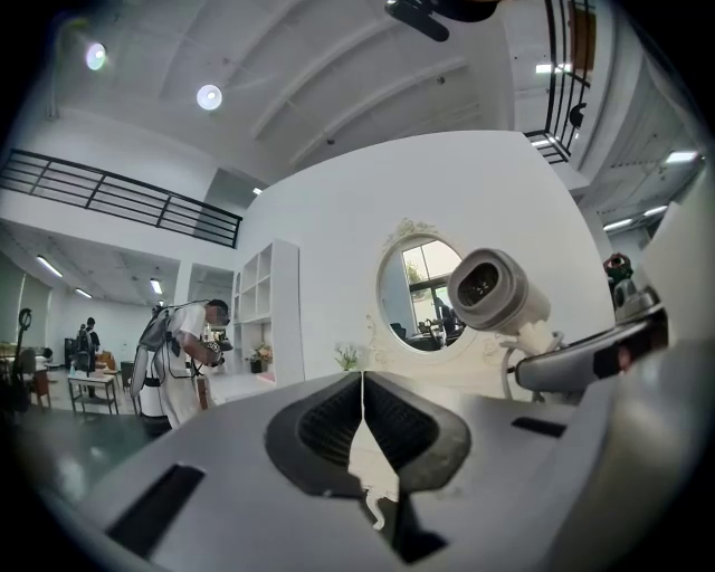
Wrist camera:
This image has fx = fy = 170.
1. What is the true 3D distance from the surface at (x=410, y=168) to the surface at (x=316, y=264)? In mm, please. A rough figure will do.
I'd say 922 mm.
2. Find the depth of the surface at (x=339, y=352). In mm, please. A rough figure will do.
Somewhere near 859 mm.
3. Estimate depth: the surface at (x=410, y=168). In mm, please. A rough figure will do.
Roughly 892 mm from the viewpoint.
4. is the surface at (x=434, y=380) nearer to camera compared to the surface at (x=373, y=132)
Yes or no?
Yes
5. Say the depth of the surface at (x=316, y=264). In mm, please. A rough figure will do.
It's about 1244 mm away.
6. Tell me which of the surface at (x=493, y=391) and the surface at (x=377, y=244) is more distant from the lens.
The surface at (x=377, y=244) is further away.
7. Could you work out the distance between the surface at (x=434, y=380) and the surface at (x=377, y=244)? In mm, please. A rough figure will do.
That's roughly 748 mm.
